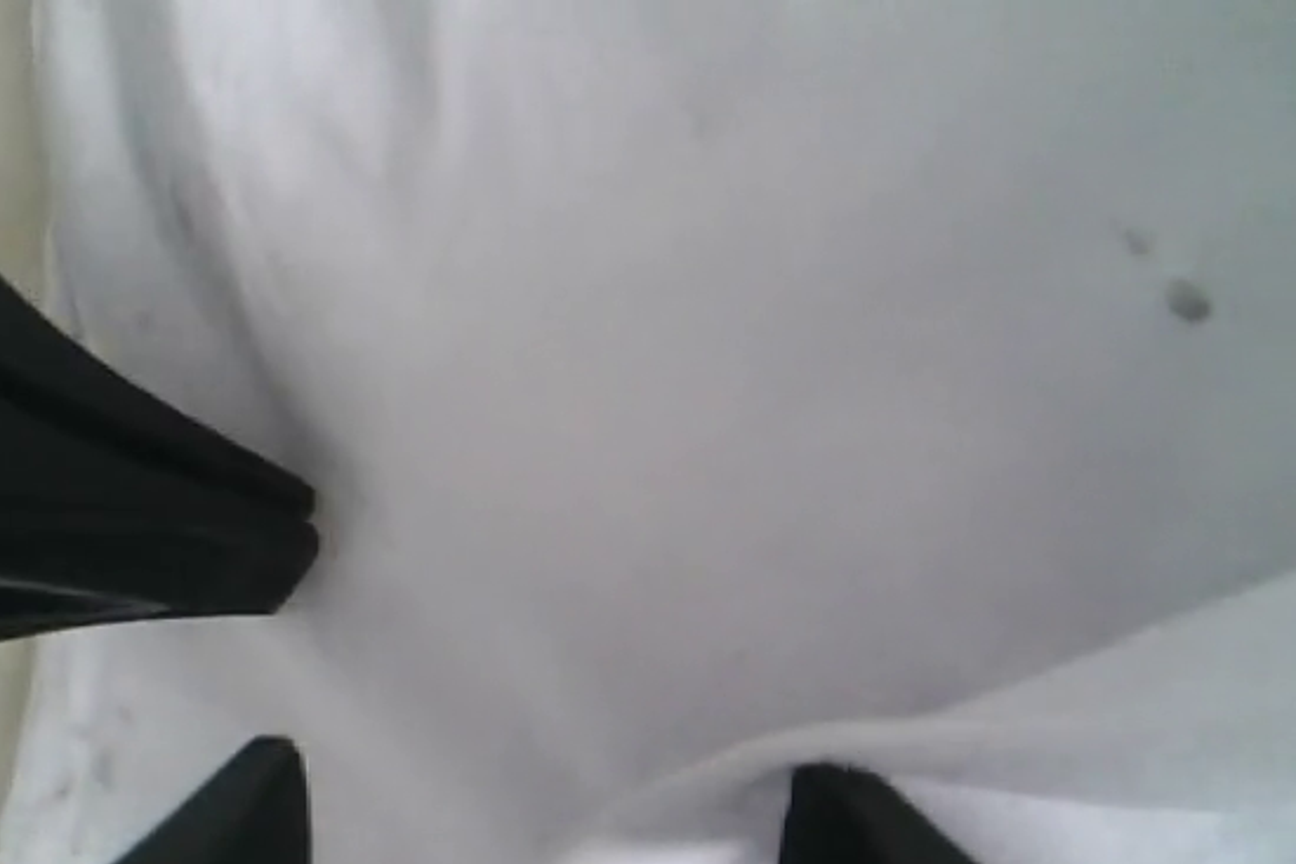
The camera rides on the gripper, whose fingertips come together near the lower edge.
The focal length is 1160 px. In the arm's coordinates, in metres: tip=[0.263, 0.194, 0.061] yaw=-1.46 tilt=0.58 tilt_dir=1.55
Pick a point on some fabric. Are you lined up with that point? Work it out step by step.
Fabric: pixel (769, 382)
Spot straight below the gripper: (763, 644)
Gap right in the image ≈ -0.002 m
Gap up in the image ≈ 0.037 m
Image right, in the arm's axes = (cos(yaw), sin(yaw)) = (cos(-1.46), sin(-1.46)) = (0.111, -0.994)
Image up, in the arm's axes = (-sin(yaw), cos(yaw)) = (0.994, 0.111)
Move = gap right * image right + gap up * image up = -0.002 * (0.111, -0.994) + 0.037 * (0.994, 0.111) = (0.037, 0.006) m
New position = tip + move = (0.263, 0.194) + (0.037, 0.006) = (0.300, 0.200) m
Distance to move = sqrt(0.037^2 + 0.006^2) = 0.037 m
Lined up (within 0.02 m)? 0.037 >= 0.02, so no
